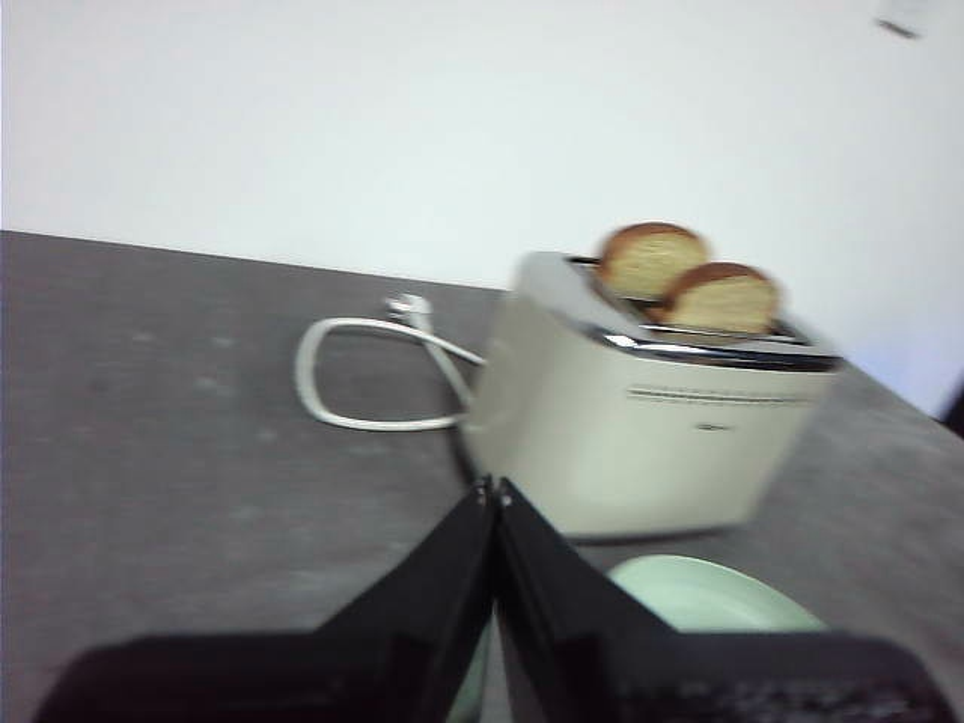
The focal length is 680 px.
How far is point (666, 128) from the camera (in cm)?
92.5
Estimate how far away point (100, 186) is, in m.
0.705
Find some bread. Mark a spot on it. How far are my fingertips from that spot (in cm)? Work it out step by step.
Where the fingertips would meet: at (492, 499), depth ≈ 13.3 cm
Bread: at (723, 295), depth ≈ 45.7 cm
Forward = object depth - fingertip depth = 45.7 - 13.3 = 32.4 cm
Right of the fingertips ≈ 15.4 cm
Down from the fingertips ≈ -7.1 cm
Total distance = √(forward² + right² + down²) = √(32.4² + 15.4² + (-7.1)²) = 36.6 cm
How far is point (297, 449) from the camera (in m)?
0.523
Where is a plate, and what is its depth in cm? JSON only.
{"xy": [708, 592], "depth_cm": 49.1}
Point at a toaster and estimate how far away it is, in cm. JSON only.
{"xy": [648, 430], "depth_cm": 45.4}
